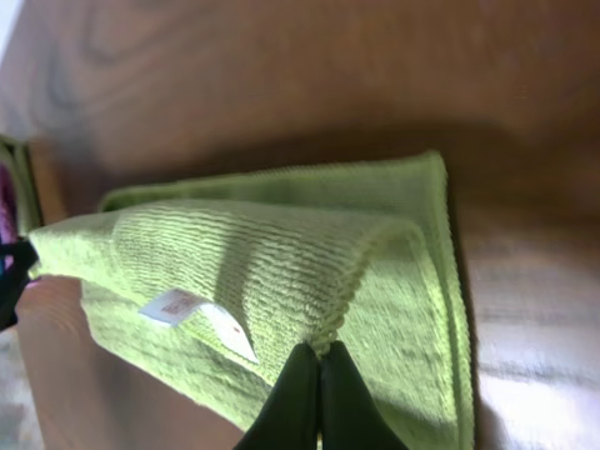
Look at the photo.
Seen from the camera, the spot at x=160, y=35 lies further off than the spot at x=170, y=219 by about fifty-two millimetres.
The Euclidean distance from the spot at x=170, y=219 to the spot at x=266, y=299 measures sixty-seven millimetres.
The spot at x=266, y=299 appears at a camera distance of one hundred eleven millimetres.
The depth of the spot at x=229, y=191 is one hundred eighty-six millimetres.
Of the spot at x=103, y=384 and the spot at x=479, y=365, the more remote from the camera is the spot at x=103, y=384.
